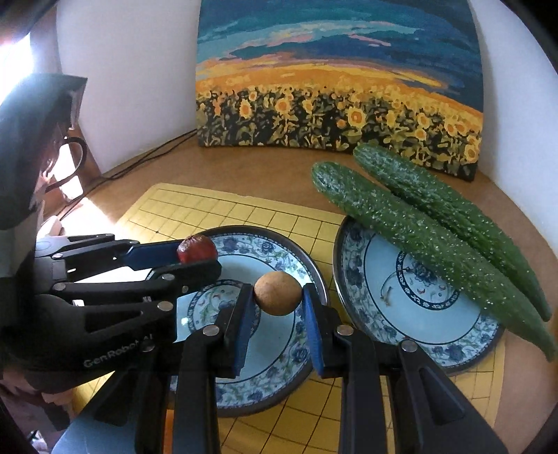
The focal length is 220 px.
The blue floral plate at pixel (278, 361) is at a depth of 0.117 meters.
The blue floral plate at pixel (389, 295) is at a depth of 0.138 meters.
